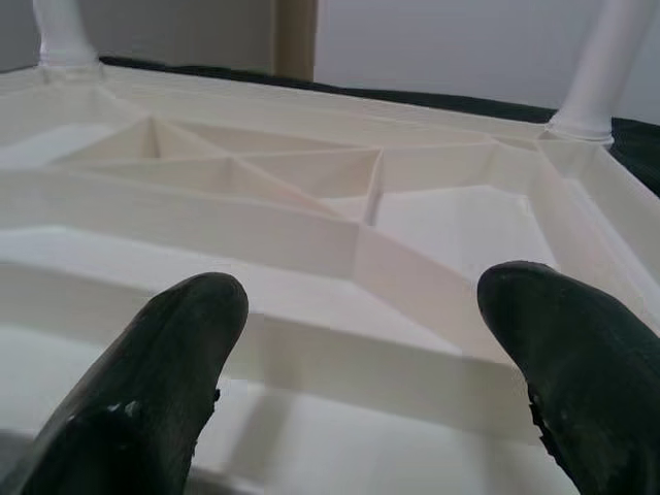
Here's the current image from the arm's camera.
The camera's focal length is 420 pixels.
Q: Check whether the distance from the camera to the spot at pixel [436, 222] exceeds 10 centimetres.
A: yep
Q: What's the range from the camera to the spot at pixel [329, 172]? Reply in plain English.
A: That's 23.3 centimetres.
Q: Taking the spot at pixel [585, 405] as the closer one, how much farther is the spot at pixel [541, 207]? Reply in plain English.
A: Estimated 16.7 centimetres.
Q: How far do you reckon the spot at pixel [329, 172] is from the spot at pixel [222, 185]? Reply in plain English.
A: Roughly 5.9 centimetres in a straight line.
